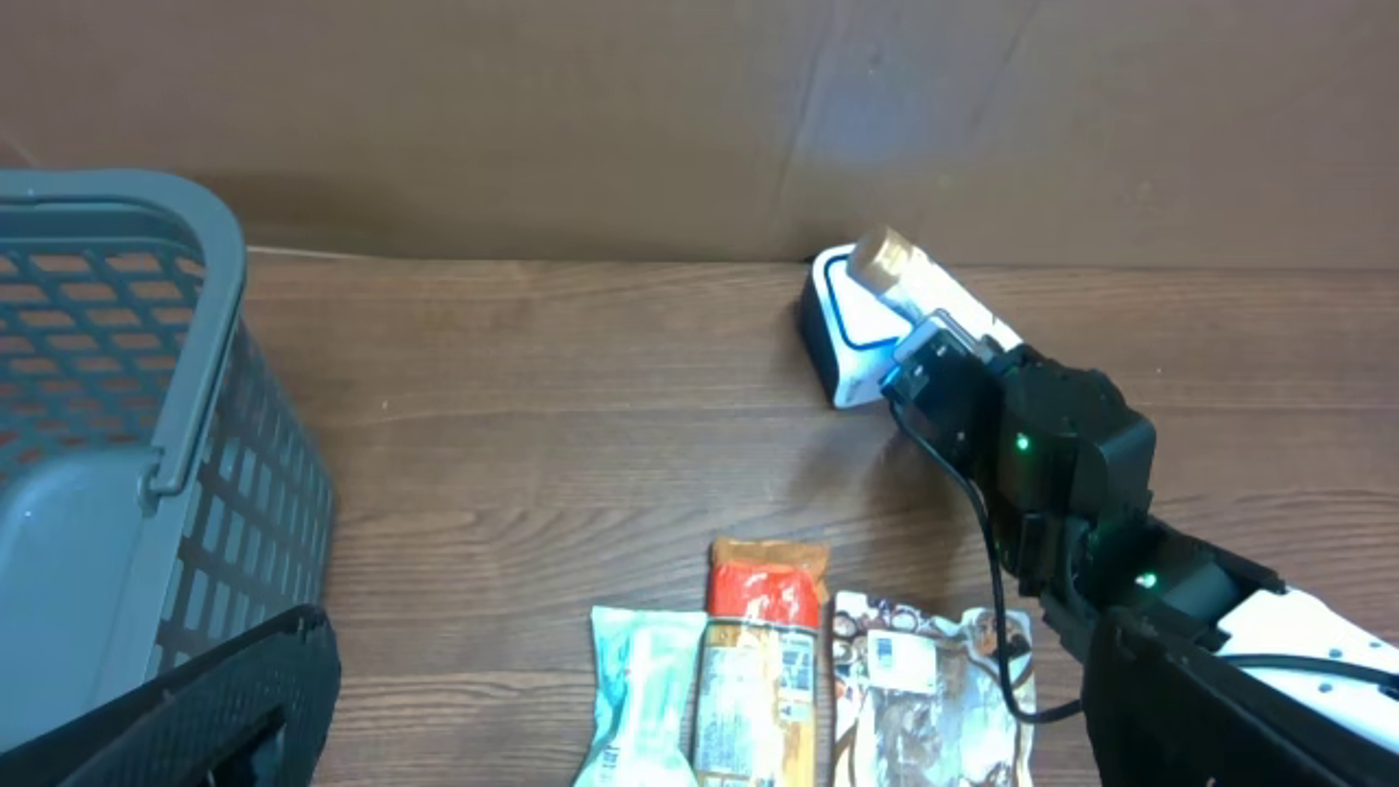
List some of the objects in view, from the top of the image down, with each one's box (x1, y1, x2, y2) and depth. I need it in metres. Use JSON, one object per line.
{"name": "gray plastic basket", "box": [0, 171, 332, 750], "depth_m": 0.299}
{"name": "red and brown snack packet", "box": [693, 538, 828, 787], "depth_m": 0.496}
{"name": "light blue packet", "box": [575, 606, 708, 787], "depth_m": 0.500}

